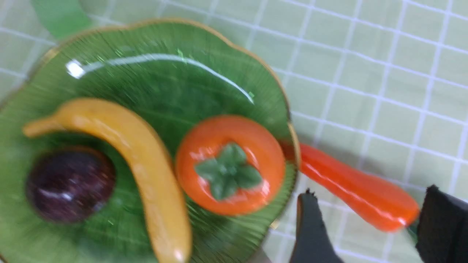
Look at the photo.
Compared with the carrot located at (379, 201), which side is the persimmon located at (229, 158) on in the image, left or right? left
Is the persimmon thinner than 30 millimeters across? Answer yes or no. no
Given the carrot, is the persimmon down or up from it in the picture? up
